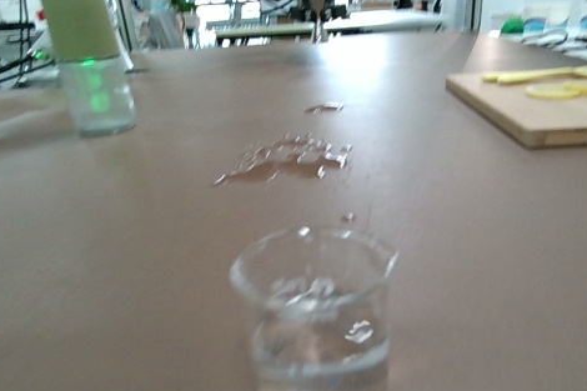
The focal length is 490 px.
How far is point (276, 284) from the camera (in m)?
0.247
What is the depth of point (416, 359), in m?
0.190
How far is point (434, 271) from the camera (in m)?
0.248
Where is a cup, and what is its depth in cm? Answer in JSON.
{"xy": [311, 285], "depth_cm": 24.6}
